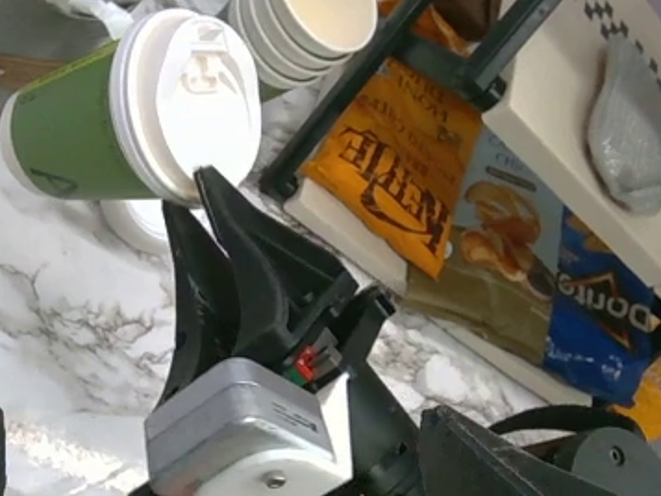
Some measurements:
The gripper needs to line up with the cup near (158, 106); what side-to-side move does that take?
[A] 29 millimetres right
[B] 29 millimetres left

[B] 29 millimetres left

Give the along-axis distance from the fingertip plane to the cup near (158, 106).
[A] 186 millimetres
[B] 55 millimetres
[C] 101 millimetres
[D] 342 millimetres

[A] 186 millimetres

